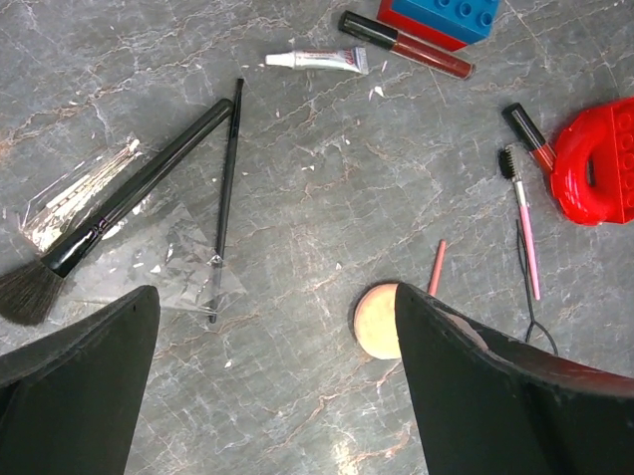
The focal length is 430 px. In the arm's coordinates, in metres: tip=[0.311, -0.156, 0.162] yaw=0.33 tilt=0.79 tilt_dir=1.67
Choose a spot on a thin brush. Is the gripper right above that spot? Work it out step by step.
Thin brush: pixel (504, 159)
Where the gripper would land: (228, 241)
Offset right in the picture ≈ 0.214 m
Offset up in the picture ≈ 0.057 m
Picture right, in the arm's axes = (cos(yaw), sin(yaw)) = (cos(0.33), sin(0.33)) = (0.946, 0.324)
Picture up, in the arm's axes = (-sin(yaw), cos(yaw)) = (-0.324, 0.946)
Move = offset right * picture right + offset up * picture up = 0.214 * (0.946, 0.324) + 0.057 * (-0.324, 0.946) = (0.184, 0.123) m
Goal = tip + move = (0.311, -0.156) + (0.184, 0.123) = (0.495, -0.033) m
Distance to move = sqrt(0.184^2 + 0.123^2) = 0.221 m
Lined up (within 0.02 m)? 0.221 >= 0.02, so no
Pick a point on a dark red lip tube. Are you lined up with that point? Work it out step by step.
Dark red lip tube: pixel (515, 117)
Where the gripper would land: (228, 241)
Offset right in the picture ≈ 0.215 m
Offset up in the picture ≈ 0.088 m
Picture right, in the arm's axes = (cos(yaw), sin(yaw)) = (cos(0.33), sin(0.33)) = (0.946, 0.324)
Picture up, in the arm's axes = (-sin(yaw), cos(yaw)) = (-0.324, 0.946)
Move = offset right * picture right + offset up * picture up = 0.215 * (0.946, 0.324) + 0.088 * (-0.324, 0.946) = (0.175, 0.153) m
Goal = tip + move = (0.311, -0.156) + (0.175, 0.153) = (0.486, -0.003) m
Distance to move = sqrt(0.175^2 + 0.153^2) = 0.232 m
Lined up (within 0.02 m)? 0.232 >= 0.02, so no
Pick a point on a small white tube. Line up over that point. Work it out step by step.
Small white tube: pixel (346, 60)
Where the gripper would land: (228, 241)
Offset right in the picture ≈ 0.079 m
Offset up in the picture ≈ 0.121 m
Picture right, in the arm's axes = (cos(yaw), sin(yaw)) = (cos(0.33), sin(0.33)) = (0.946, 0.324)
Picture up, in the arm's axes = (-sin(yaw), cos(yaw)) = (-0.324, 0.946)
Move = offset right * picture right + offset up * picture up = 0.079 * (0.946, 0.324) + 0.121 * (-0.324, 0.946) = (0.036, 0.140) m
Goal = tip + move = (0.311, -0.156) + (0.036, 0.140) = (0.347, -0.016) m
Distance to move = sqrt(0.036^2 + 0.140^2) = 0.145 m
Lined up before the move (within 0.02 m)? 0.145 >= 0.02, so no
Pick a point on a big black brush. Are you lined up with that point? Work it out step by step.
Big black brush: pixel (23, 293)
Where the gripper would land: (228, 241)
Offset right in the picture ≈ -0.124 m
Offset up in the picture ≈ -0.024 m
Picture right, in the arm's axes = (cos(yaw), sin(yaw)) = (cos(0.33), sin(0.33)) = (0.946, 0.324)
Picture up, in the arm's axes = (-sin(yaw), cos(yaw)) = (-0.324, 0.946)
Move = offset right * picture right + offset up * picture up = -0.124 * (0.946, 0.324) + (-0.024) * (-0.324, 0.946) = (-0.110, -0.063) m
Goal = tip + move = (0.311, -0.156) + (-0.110, -0.063) = (0.201, -0.219) m
Distance to move = sqrt((-0.110)^2 + (-0.063)^2) = 0.127 m
Lined up (within 0.02 m)? 0.127 >= 0.02, so no
